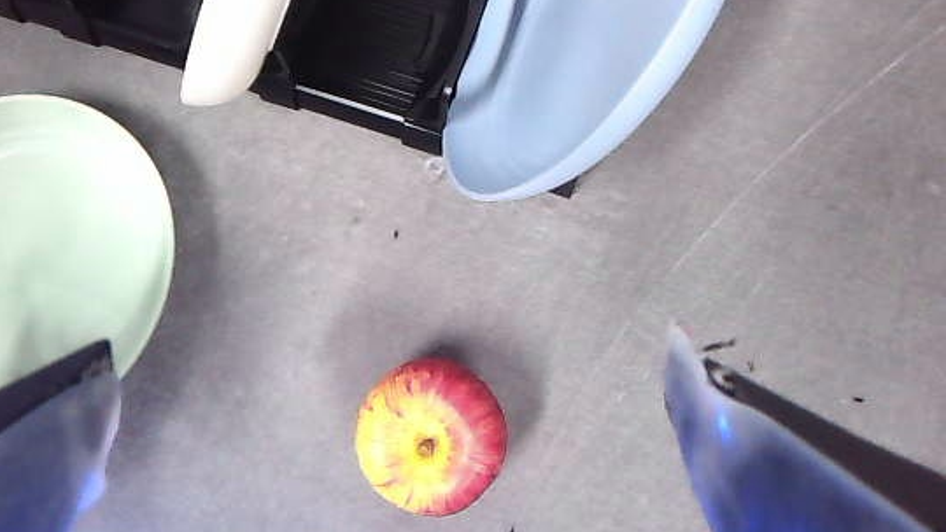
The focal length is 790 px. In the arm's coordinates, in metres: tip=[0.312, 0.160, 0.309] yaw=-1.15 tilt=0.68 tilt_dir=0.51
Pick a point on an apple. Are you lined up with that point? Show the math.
Apple: pixel (430, 440)
Where the gripper would land if it went straight down: (432, 421)
Error right in the image ≈ -0.001 m
Error up in the image ≈ -0.008 m
Image right, in the arm's axes = (cos(yaw), sin(yaw)) = (cos(-1.15), sin(-1.15)) = (0.408, -0.913)
Image up, in the arm's axes = (-sin(yaw), cos(yaw)) = (0.913, 0.408)
Move = error right * image right + error up * image up = -0.001 * (0.408, -0.913) + (-0.008) * (0.913, 0.408) = (-0.008, -0.002) m
Target = tip + move = (0.312, 0.160) + (-0.008, -0.002) = (0.304, 0.158) m
Distance to move = sqrt((-0.008)^2 + (-0.002)^2) = 0.008 m
Lined up (within 0.02 m)? 0.008 < 0.02, so yes
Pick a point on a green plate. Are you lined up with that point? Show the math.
Green plate: pixel (9, 238)
Where the gripper would land if it went straight down: (432, 421)
Error right in the image ≈ -0.244 m
Error up in the image ≈ 0.104 m
Image right, in the arm's axes = (cos(yaw), sin(yaw)) = (cos(-1.15), sin(-1.15)) = (0.408, -0.913)
Image up, in the arm's axes = (-sin(yaw), cos(yaw)) = (0.913, 0.408)
Move = error right * image right + error up * image up = -0.244 * (0.408, -0.913) + 0.104 * (0.913, 0.408) = (-0.005, 0.265) m
Target = tip + move = (0.312, 0.160) + (-0.005, 0.265) = (0.307, 0.425) m
Distance to move = sqrt((-0.005)^2 + 0.265^2) = 0.265 m
Lined up (within 0.02 m)? 0.265 >= 0.02, so no
